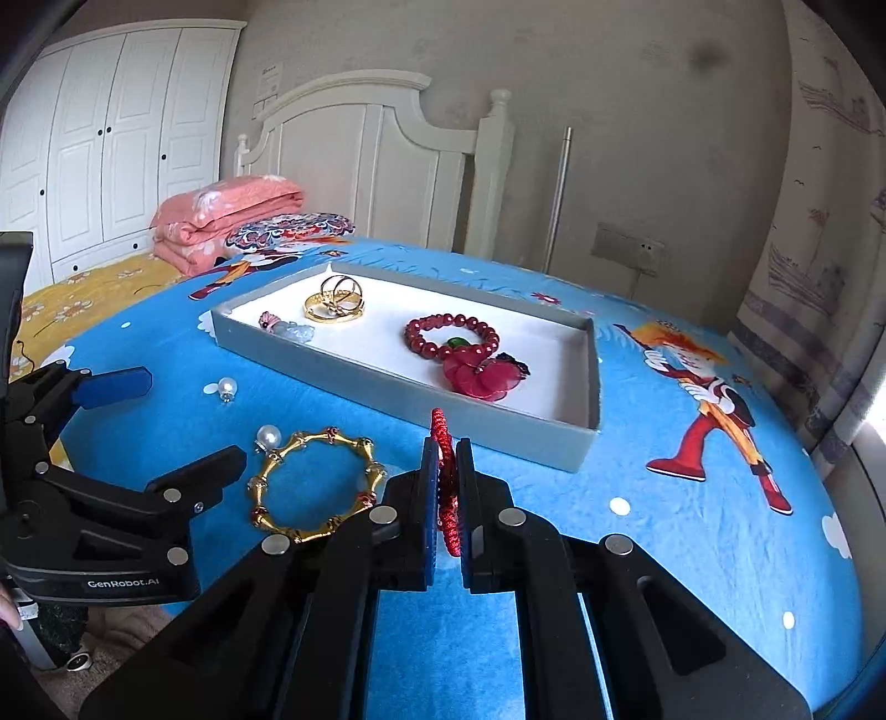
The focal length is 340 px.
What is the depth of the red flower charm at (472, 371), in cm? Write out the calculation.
Physical size: about 4.9 cm
Opposite edges: (443, 364), (518, 382)
Size in the image = sqrt((518 - 443)^2 + (382 - 364)^2) = 77 px
Depth = focal length * physical size / size in the image = 340 * 4.9 / 77 = 21.6 cm
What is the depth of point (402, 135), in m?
0.858
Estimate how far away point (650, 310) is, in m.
0.480
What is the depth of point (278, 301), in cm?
30.1
